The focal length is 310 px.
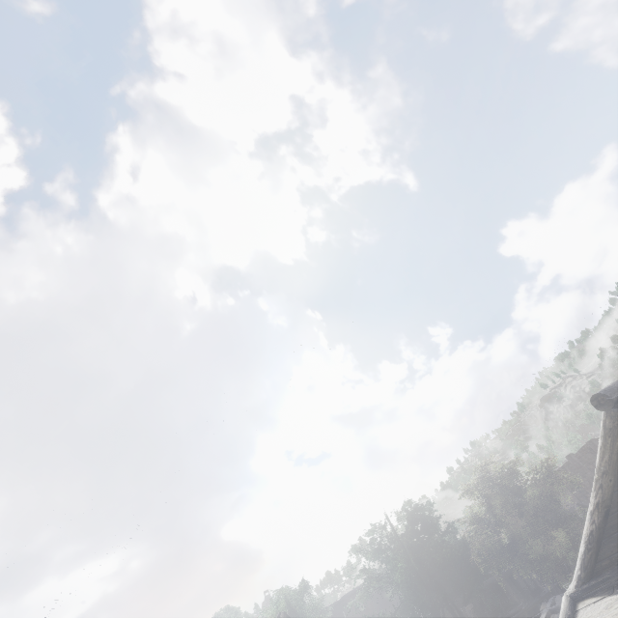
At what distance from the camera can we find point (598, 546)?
25.4 ft

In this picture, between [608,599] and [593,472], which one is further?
[593,472]

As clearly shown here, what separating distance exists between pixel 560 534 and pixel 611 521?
16308 millimetres

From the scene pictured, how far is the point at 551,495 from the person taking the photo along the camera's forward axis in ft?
74.0

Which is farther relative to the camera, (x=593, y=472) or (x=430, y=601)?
(x=593, y=472)

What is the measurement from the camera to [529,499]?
22.3 metres

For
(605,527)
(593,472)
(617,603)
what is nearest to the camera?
(617,603)

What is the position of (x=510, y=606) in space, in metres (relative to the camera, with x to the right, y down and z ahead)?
(18.82, 27.85, 28.89)

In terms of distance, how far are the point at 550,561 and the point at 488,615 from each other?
14695 millimetres

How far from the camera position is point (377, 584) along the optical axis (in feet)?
87.9

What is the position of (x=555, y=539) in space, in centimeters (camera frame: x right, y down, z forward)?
(1537, 1435, 1925)

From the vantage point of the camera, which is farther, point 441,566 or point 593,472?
point 593,472

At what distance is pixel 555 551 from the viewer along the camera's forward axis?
61.7ft

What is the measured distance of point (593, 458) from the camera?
52156mm

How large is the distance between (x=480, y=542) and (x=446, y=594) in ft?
24.2

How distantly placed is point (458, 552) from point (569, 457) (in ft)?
140

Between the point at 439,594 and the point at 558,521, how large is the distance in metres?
11.4

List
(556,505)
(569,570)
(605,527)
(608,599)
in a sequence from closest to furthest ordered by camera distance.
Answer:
1. (608,599)
2. (605,527)
3. (569,570)
4. (556,505)

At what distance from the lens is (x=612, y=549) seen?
7574 millimetres

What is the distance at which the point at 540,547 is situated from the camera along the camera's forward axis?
1891 cm

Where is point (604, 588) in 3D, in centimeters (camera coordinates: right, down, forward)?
(716, 676, 747)

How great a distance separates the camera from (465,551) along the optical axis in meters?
26.9

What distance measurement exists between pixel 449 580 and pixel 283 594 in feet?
59.4
